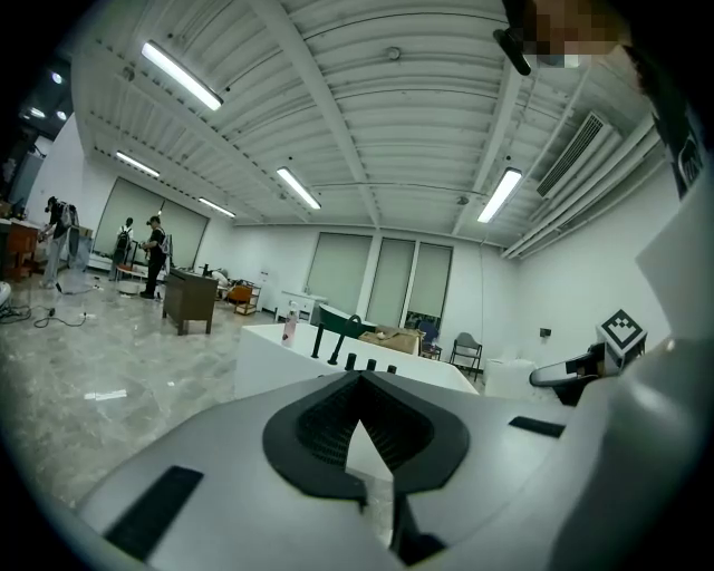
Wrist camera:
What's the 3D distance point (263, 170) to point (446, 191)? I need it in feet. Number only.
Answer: 10.9
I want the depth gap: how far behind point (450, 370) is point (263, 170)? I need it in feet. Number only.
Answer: 5.1
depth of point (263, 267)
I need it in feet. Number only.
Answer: 15.8
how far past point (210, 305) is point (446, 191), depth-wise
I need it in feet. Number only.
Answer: 1.1
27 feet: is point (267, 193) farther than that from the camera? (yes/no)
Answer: no
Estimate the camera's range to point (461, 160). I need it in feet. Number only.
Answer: 5.5
